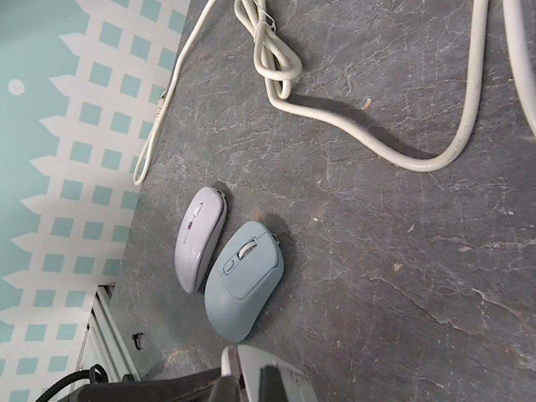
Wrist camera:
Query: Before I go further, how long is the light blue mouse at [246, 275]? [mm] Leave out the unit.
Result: 96
